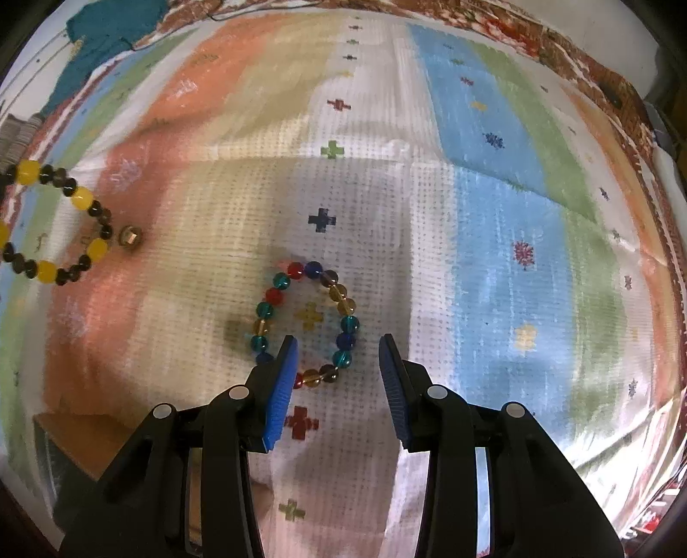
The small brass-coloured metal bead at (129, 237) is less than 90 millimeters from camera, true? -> Nope
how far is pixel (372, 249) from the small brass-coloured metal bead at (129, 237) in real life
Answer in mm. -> Around 176 millimeters
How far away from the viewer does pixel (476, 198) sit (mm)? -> Around 161 millimeters
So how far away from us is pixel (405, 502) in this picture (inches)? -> Around 4.1 inches
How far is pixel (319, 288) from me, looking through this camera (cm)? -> Around 14.3 centimeters
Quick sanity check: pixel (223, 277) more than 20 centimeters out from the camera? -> Nope
